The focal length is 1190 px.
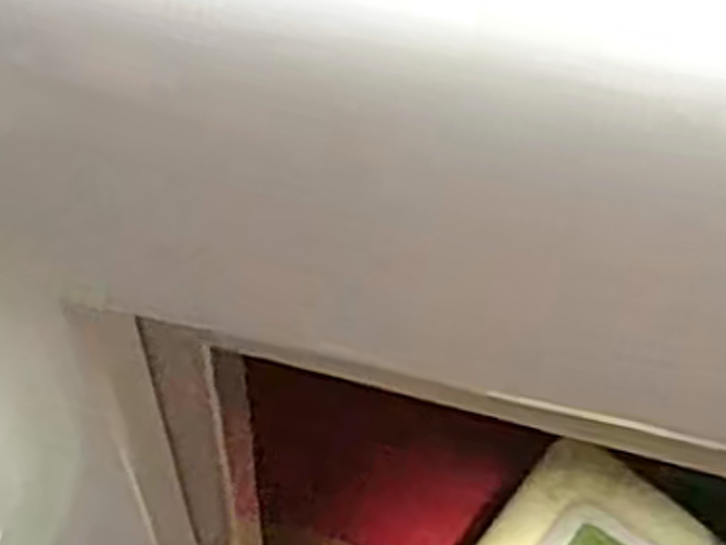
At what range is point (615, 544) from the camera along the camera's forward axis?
0.503 meters

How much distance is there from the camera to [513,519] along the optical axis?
51.4cm

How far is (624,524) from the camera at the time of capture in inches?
20.05

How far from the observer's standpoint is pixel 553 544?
503 millimetres
